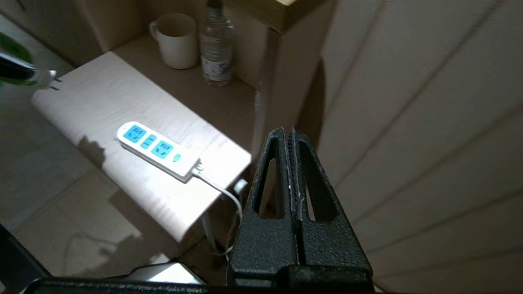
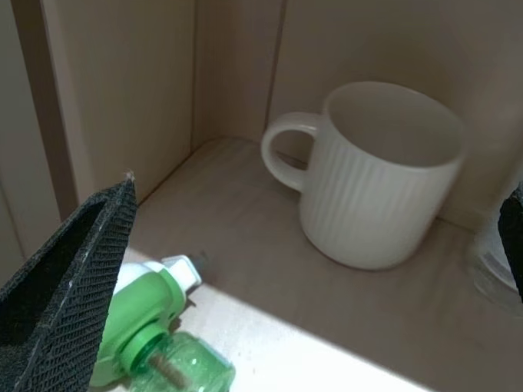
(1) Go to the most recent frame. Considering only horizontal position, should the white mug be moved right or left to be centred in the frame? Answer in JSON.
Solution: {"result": "left"}
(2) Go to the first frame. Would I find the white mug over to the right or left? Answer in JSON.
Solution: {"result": "left"}
